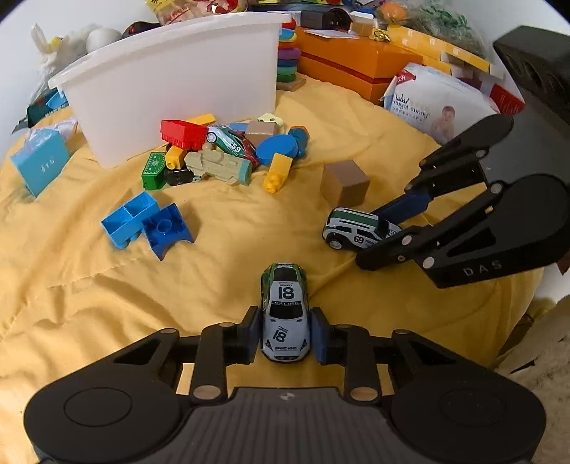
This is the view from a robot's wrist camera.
Comparing the spot at (166,290) with the spot at (375,87), the nearer to the camera is the spot at (166,290).
Of the two, the spot at (423,91) and the spot at (235,171), the farther is the spot at (423,91).
Measured from the camera, the spot at (261,172) is 24.3 centimetres away.
Along the camera's viewing axis, the spot at (233,74) is 24.8 centimetres out.
The spot at (101,281) lies at roughly 17.0 centimetres from the camera.
